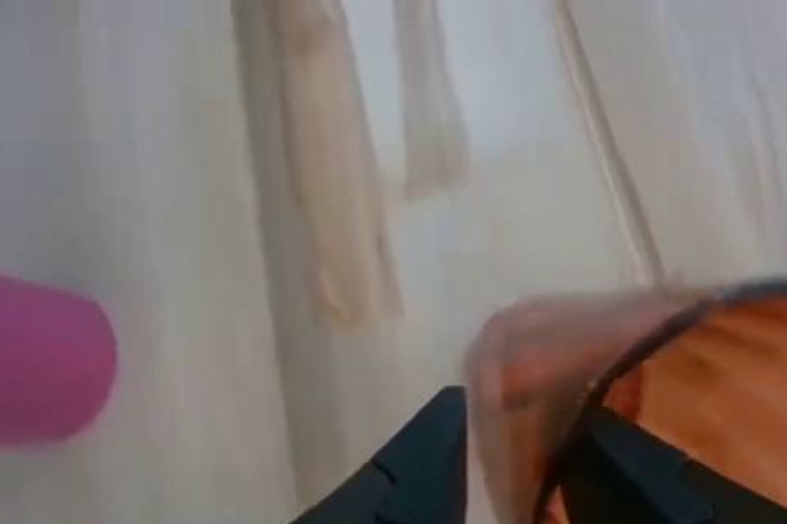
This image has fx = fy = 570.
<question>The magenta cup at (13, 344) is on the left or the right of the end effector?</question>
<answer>left</answer>
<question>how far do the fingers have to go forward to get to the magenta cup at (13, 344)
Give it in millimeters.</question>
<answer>74</answer>
